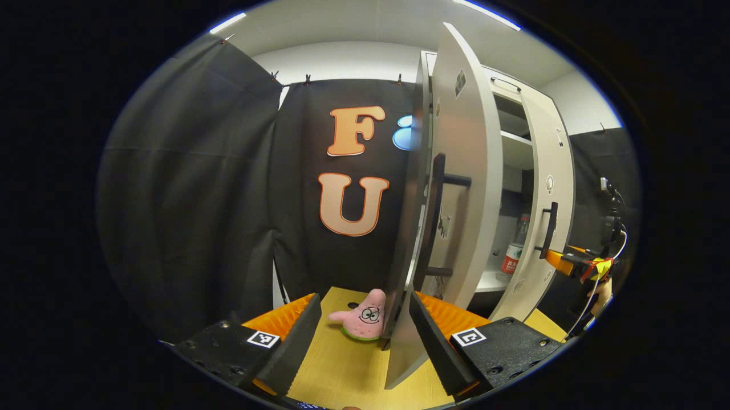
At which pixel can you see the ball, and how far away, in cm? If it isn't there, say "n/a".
n/a
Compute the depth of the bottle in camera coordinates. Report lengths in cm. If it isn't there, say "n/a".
36.6 cm
